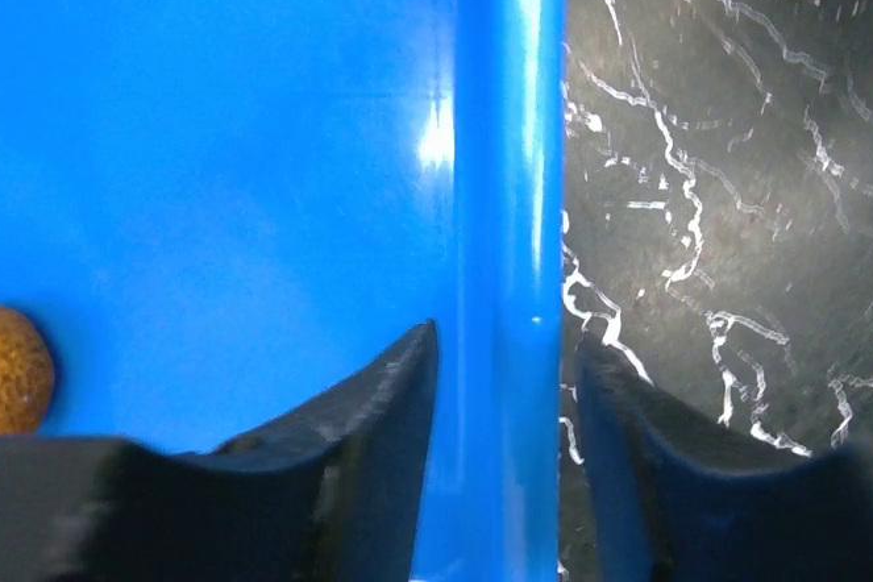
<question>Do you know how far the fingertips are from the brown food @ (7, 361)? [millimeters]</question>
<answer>225 millimeters</answer>
